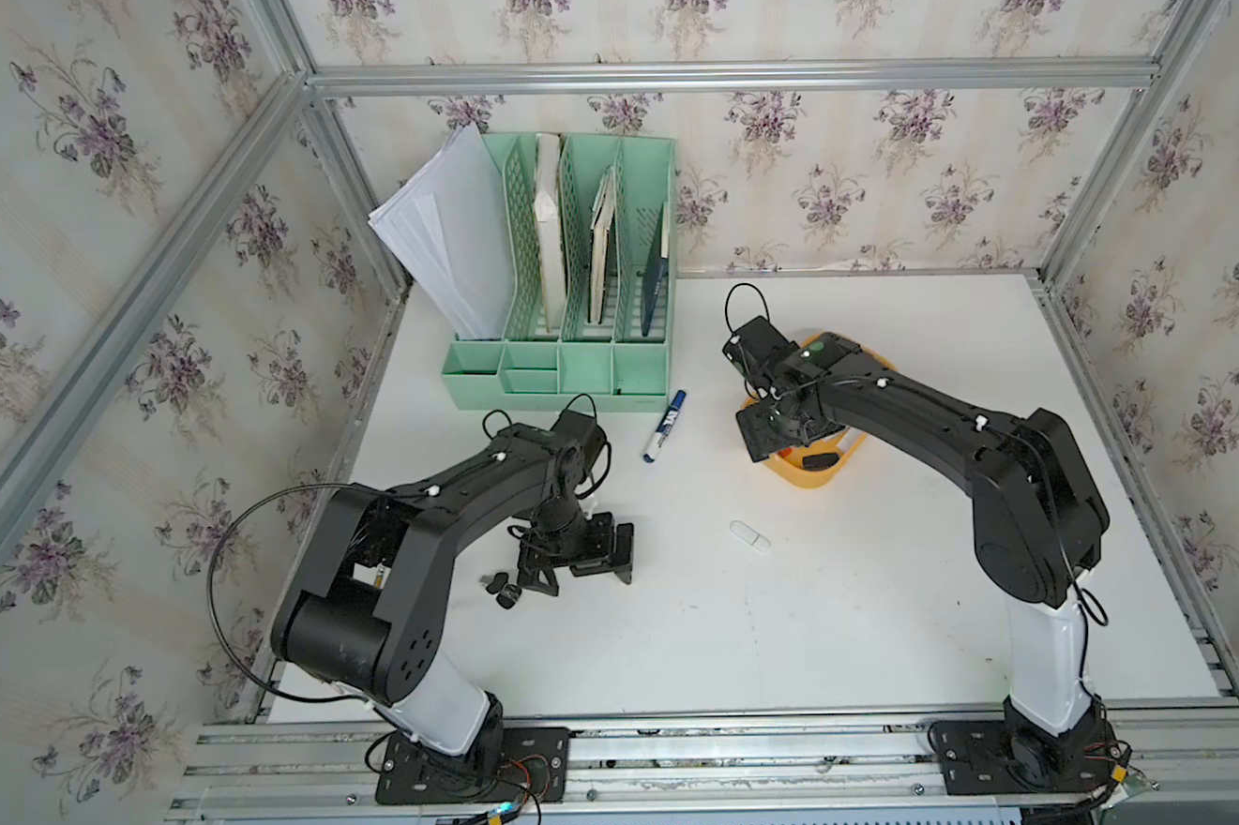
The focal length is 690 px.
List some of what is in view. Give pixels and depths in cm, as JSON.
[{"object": "white slider usb drive", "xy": [697, 609], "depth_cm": 85.9}, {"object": "white flat usb drive", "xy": [825, 536], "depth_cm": 92.3}, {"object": "white paper stack", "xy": [450, 224], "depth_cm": 97.1}, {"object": "beige notebook in organizer", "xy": [605, 203], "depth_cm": 103.0}, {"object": "white book in organizer", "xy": [550, 200], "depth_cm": 94.5}, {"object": "white green-band usb drive", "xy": [758, 516], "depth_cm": 93.0}]
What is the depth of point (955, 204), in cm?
118.8
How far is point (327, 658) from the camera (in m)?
0.452
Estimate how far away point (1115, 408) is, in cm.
111.7
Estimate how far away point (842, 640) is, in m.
0.840
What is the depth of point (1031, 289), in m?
1.233
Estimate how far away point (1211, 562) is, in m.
0.916
